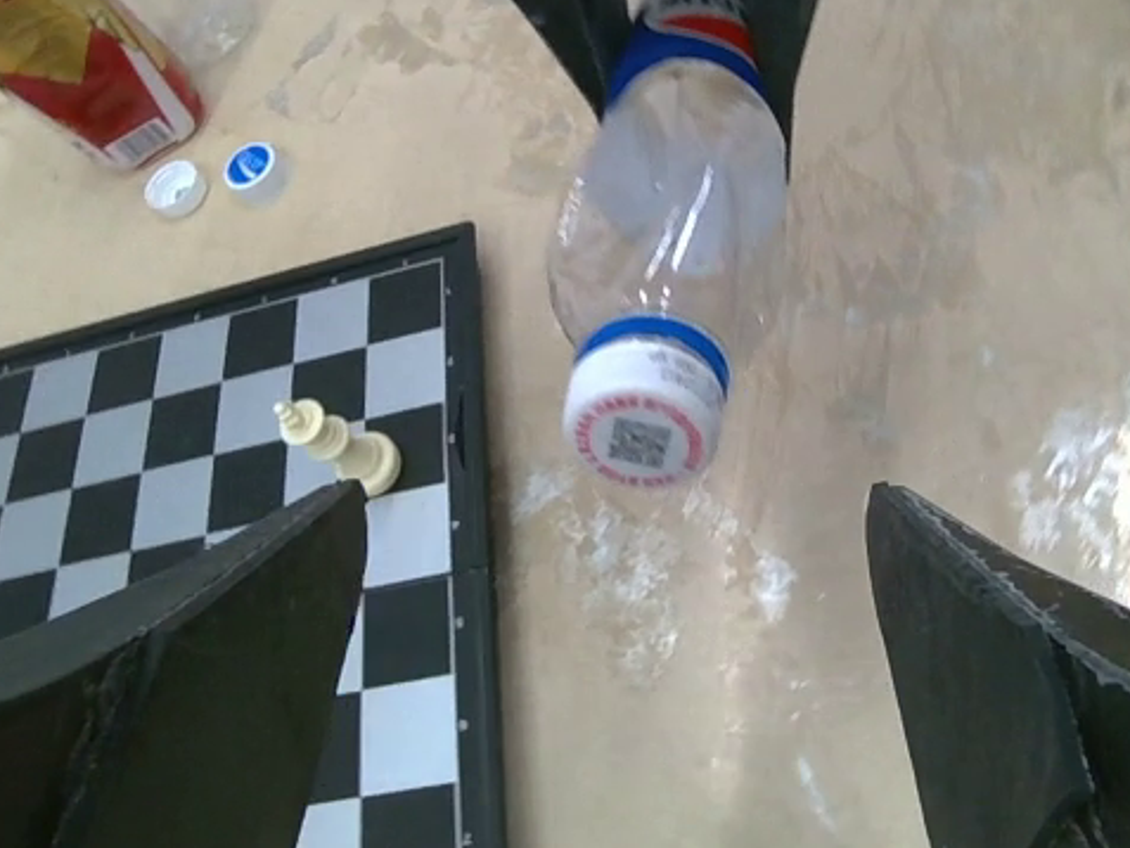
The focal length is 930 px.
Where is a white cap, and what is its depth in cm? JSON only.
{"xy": [645, 399], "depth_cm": 16.6}
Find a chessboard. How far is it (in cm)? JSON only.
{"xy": [67, 467], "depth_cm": 40.7}
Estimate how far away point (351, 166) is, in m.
0.48
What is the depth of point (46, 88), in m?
0.46
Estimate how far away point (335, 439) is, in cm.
33.3
